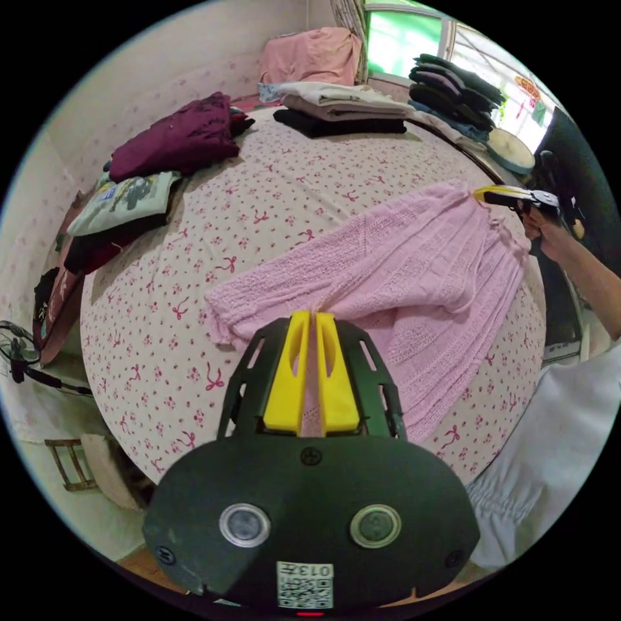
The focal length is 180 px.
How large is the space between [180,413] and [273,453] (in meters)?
0.23

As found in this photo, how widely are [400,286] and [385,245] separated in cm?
7.0

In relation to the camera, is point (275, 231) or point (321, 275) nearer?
point (321, 275)

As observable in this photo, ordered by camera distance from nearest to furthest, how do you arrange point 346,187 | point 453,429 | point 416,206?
point 453,429, point 416,206, point 346,187

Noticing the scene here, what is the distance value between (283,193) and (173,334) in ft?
0.98

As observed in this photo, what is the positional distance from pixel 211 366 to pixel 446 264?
34.7 cm

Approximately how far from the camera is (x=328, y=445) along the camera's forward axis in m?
0.05

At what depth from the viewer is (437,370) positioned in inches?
7.09

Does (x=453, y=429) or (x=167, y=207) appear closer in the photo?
(x=453, y=429)

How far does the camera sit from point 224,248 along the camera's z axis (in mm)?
255

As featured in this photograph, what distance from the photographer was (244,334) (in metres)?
0.20

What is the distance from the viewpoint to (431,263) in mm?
213

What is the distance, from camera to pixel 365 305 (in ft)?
0.63

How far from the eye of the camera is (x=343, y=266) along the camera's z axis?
0.23 meters

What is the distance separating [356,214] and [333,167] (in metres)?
0.16

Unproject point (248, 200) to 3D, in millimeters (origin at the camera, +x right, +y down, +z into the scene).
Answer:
(-118, -211, 286)

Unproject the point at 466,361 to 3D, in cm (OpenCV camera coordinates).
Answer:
(20.2, 6.1, 18.3)

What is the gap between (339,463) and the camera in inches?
1.71

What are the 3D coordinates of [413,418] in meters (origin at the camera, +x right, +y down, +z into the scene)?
(0.113, 0.116, 0.166)

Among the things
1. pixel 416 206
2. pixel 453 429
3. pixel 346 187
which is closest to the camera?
pixel 453 429

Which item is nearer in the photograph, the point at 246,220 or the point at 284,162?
the point at 246,220

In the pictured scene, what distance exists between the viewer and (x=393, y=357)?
7.09 inches

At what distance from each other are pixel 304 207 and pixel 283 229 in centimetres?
6.1
